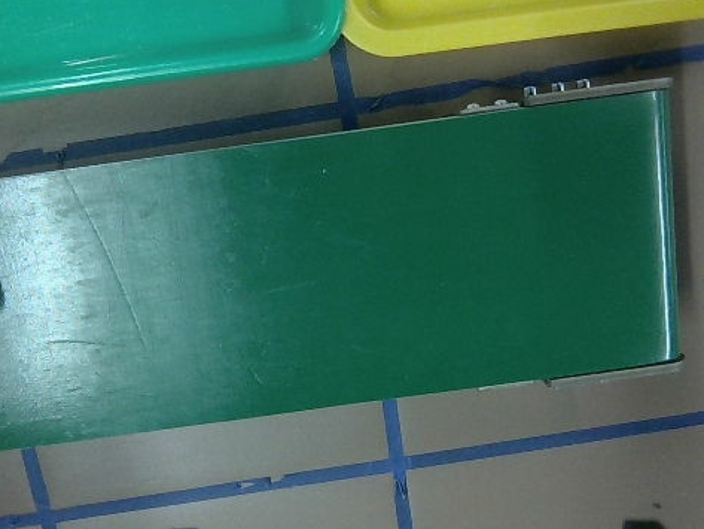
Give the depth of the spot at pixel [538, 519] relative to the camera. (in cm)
48.0 cm
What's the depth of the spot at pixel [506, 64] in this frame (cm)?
42.7 cm
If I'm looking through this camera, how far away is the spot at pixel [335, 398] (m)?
0.386 m
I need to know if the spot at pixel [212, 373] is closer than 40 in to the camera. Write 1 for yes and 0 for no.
1
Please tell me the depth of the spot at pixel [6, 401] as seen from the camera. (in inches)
15.2 in
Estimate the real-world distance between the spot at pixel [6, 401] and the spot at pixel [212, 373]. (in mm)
116 mm
